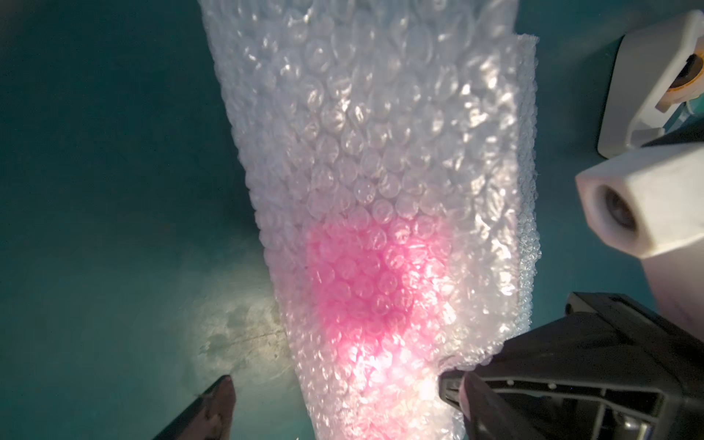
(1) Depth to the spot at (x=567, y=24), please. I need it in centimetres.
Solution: About 23 cm.
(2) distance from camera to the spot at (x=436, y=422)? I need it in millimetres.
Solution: 133 mm.
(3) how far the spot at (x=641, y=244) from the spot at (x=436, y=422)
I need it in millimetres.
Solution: That's roughly 118 mm.
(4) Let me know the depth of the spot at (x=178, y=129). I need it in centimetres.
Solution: Around 14 cm.
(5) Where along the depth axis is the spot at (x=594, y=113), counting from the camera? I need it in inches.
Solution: The camera is 10 in from the spot at (x=594, y=113).
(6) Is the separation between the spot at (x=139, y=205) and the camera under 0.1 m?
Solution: No
